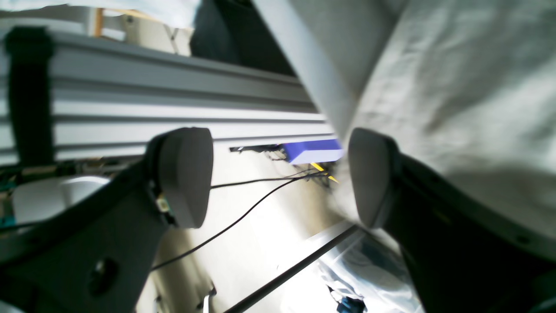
Straight-line distance, the t-shirt seen at 456,87 to the point at 519,74?
A: 1 centimeter
B: 2 centimeters
Answer: B
Estimate how far from the lens the t-shirt seen at 456,87 is.
A: 15 centimeters
B: 7 centimeters
C: 10 centimeters
D: 23 centimeters
Answer: C
What is the distance between the camera and the aluminium rail seen at 173,109?
A: 2 centimeters
B: 17 centimeters
C: 9 centimeters
D: 4 centimeters
Answer: B
I'm wondering how far the point at 450,48 is from the aluminium rail seen at 173,109.
A: 4 centimeters
B: 8 centimeters
C: 16 centimeters
Answer: C
Camera-to-point at 519,74 range?
A: 8 centimeters
B: 4 centimeters
Answer: A
